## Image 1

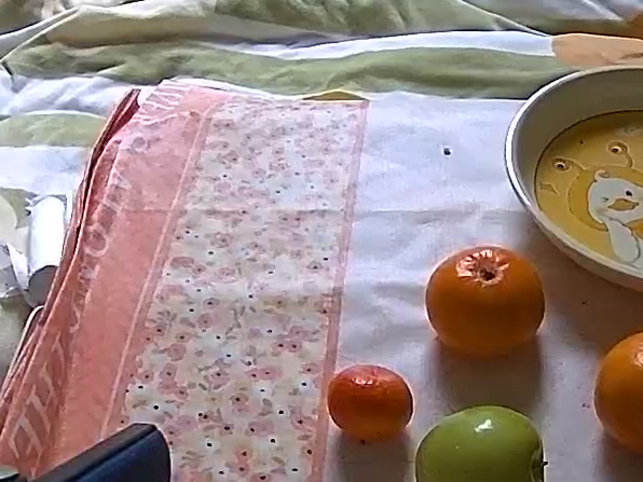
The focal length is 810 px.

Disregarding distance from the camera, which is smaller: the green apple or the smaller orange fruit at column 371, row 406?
the smaller orange fruit
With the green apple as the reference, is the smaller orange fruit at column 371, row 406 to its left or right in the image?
left
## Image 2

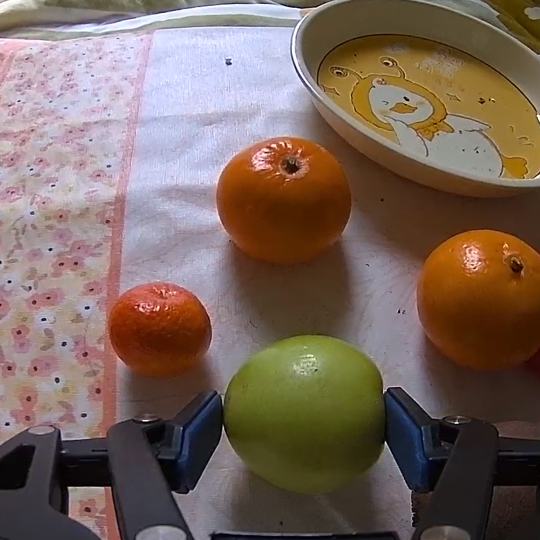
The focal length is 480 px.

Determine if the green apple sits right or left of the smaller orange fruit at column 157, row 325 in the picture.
right
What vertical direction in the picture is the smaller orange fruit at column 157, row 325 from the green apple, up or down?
up
